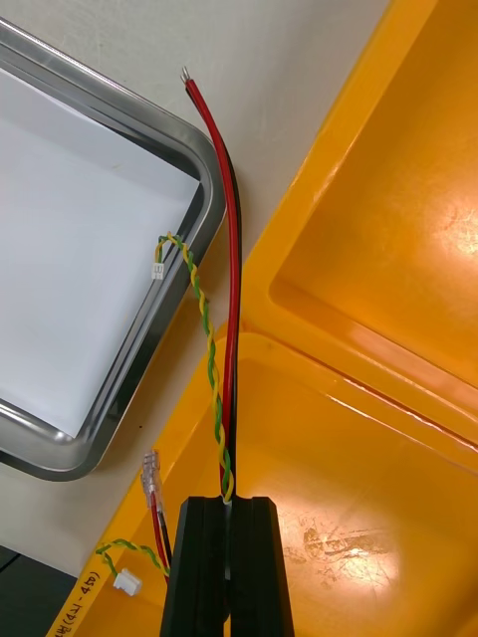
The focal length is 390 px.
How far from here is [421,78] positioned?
22.5 centimetres

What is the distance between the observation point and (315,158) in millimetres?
177

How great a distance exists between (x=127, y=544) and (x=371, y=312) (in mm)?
218

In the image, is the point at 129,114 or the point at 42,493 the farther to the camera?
the point at 42,493

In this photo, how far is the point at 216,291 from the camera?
0.266 metres

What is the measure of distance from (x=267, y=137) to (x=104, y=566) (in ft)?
0.954

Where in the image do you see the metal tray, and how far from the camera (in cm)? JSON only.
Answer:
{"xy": [204, 189], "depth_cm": 23.0}

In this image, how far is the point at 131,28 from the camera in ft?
0.733

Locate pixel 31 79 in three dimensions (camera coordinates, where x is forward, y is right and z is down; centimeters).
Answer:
(22.7, -11.6, -14.0)

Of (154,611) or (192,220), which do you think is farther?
(154,611)

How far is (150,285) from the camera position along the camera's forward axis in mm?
263

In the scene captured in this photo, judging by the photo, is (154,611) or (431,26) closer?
(431,26)

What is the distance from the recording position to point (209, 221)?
0.228 m

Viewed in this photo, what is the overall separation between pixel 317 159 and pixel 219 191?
0.063m

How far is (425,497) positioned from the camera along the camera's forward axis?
0.994 feet

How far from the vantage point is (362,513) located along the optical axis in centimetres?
30.9

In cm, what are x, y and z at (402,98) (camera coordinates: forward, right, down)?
(22.8, 10.1, -12.9)

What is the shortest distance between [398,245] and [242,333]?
12.6 cm
